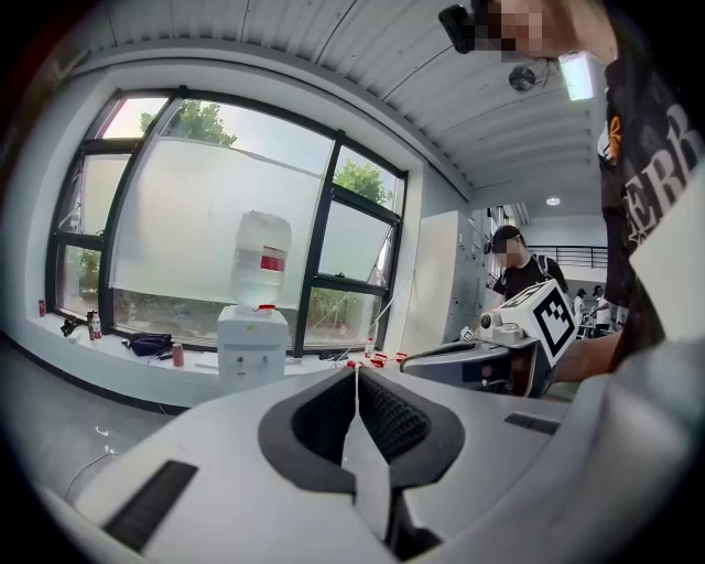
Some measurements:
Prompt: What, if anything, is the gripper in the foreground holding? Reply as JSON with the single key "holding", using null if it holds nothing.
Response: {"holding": null}

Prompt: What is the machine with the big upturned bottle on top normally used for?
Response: It is used for dispensing drinking water.

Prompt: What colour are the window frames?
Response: Black

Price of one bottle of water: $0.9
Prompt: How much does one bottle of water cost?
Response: $0.9

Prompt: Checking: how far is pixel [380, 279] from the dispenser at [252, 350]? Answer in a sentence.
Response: That's roughly 1466 millimetres.

